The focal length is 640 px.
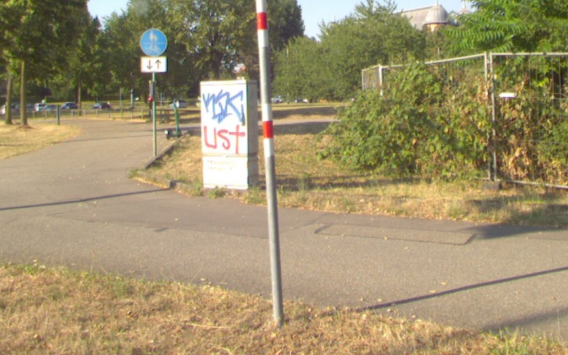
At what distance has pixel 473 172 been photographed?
31.0 ft

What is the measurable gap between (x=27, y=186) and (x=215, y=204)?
419cm

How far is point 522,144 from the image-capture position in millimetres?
9334

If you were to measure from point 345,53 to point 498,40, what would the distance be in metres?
51.4

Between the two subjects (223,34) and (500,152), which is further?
(223,34)

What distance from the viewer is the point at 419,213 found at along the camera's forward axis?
23.9ft

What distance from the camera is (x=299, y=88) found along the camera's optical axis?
78.9m

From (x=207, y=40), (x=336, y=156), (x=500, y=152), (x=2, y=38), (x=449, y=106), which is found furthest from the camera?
(x=207, y=40)

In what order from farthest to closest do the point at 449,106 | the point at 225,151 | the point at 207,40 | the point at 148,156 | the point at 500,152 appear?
the point at 207,40, the point at 148,156, the point at 449,106, the point at 500,152, the point at 225,151

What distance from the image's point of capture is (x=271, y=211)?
7804 millimetres

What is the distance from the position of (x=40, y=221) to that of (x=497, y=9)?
7.58m

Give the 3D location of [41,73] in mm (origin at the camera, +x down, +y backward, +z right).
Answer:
(-4926, -31306, -11992)

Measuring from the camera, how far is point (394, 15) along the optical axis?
208ft

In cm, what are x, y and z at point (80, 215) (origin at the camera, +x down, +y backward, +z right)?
(45, -794, -250)

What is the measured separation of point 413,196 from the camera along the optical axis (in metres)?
7.80

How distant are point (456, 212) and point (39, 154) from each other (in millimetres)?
12081

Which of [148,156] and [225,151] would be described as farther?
[148,156]

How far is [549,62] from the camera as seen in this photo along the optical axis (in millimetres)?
8859

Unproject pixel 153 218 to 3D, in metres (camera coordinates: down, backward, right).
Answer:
(0.45, -7.60, -1.53)

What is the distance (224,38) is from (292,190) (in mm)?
22427

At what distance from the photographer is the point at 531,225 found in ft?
21.7

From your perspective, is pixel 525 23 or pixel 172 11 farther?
pixel 172 11

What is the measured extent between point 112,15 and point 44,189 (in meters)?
33.4
